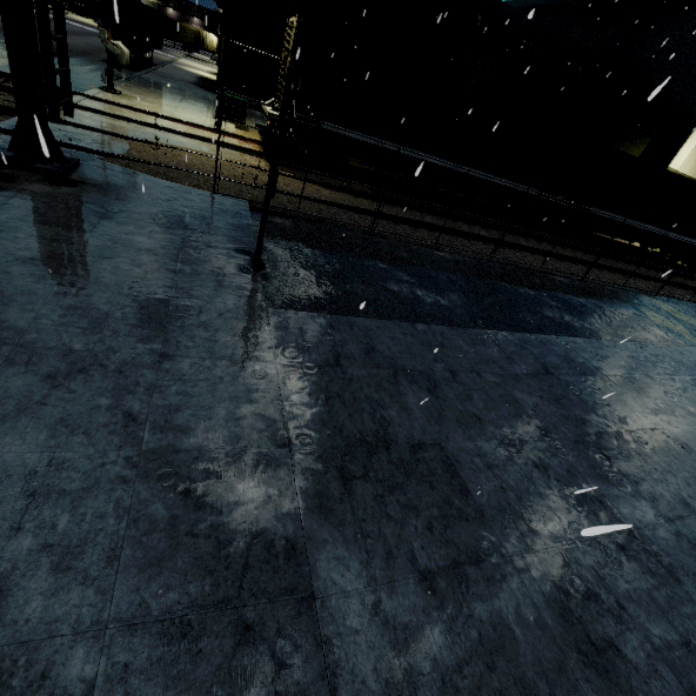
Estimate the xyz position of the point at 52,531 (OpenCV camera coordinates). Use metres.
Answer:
(-1.94, 1.20, 2.44)

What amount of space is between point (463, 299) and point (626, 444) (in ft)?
15.0

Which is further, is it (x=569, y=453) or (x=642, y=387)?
(x=642, y=387)

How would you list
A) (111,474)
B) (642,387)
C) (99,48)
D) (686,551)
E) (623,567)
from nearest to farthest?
(111,474)
(623,567)
(686,551)
(642,387)
(99,48)

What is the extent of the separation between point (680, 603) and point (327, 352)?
4274mm

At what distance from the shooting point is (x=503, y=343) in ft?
22.4

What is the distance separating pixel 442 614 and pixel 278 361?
2.93 meters

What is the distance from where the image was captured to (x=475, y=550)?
10.7 feet

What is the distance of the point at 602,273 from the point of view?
1463cm

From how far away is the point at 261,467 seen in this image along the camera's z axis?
330 centimetres

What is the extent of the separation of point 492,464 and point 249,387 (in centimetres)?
279

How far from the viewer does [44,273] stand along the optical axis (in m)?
4.52

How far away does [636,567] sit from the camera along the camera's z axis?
3.67 m

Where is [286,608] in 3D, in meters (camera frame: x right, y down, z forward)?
(-0.41, 1.73, 2.50)

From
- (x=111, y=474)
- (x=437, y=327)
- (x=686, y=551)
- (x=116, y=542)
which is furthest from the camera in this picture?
(x=437, y=327)

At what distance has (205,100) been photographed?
20.8 m

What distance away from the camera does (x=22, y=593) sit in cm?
215

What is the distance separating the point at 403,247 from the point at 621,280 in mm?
10168

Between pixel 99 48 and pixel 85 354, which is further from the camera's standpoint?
pixel 99 48

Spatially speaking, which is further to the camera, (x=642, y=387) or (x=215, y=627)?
(x=642, y=387)

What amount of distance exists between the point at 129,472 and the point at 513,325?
326 inches

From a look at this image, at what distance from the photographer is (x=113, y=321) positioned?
4213 millimetres

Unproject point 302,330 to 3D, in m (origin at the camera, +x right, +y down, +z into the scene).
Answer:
(-0.63, -0.24, 5.20)
